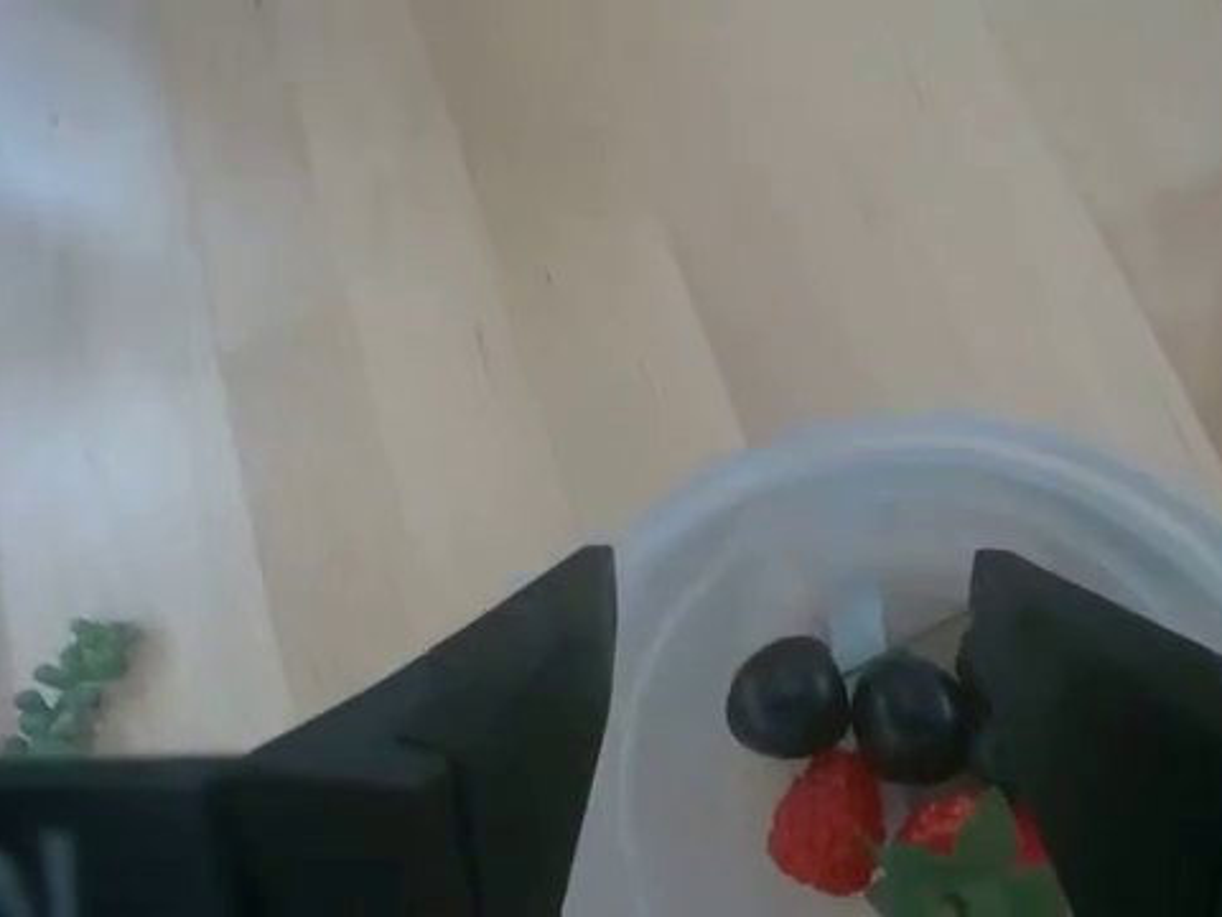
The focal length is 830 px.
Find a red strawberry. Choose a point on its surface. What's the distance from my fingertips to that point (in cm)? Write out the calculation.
Where the fingertips would meet: pixel (810, 595), depth ≈ 10.9 cm
Red strawberry: pixel (828, 811), depth ≈ 15.9 cm
Forward = object depth - fingertip depth = 15.9 - 10.9 = 5.0 cm
Right of the fingertips ≈ 0.8 cm
Down from the fingertips ≈ 5.1 cm
Straight-line distance = √(forward² + right² + down²) = √(5.0² + 0.8² + 5.1²) = 7.2 cm
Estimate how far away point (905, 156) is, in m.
0.200
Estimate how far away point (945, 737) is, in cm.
15.7
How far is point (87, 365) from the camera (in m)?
0.262
